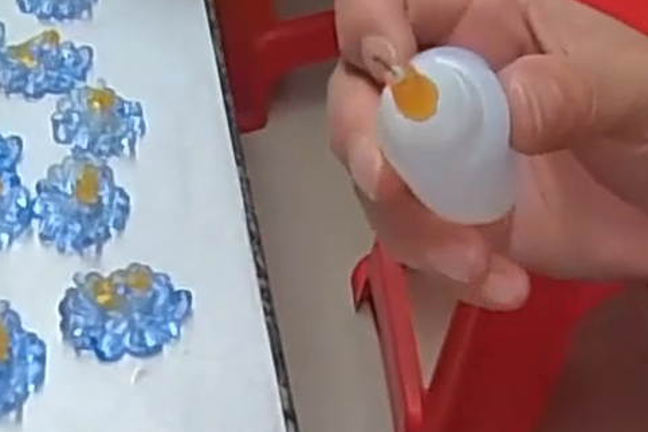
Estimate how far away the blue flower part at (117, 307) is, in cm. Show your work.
Endpoints: (59, 312), (192, 312)
Real size ≈ 4.1 cm
Apparent size = 192 - 59 = 133 px
Focal length ≈ 960 px
Distance from the camera = focal length * real size / apparent size = 960 * 4.1 / 133 = 29.6 cm
